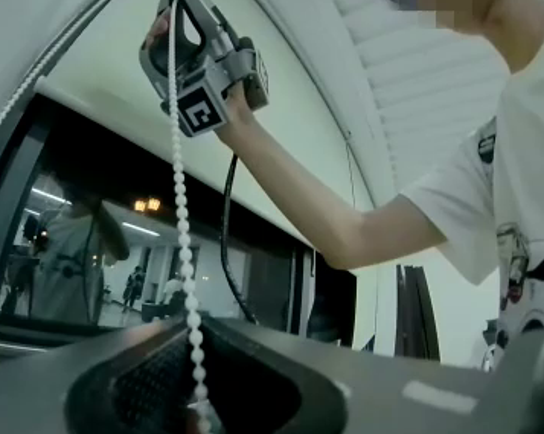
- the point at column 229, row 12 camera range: 64.3cm
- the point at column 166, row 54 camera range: 19.8cm
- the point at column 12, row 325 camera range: 13.8cm
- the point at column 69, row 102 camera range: 20.1cm
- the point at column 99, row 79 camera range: 23.9cm
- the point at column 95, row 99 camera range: 23.3cm
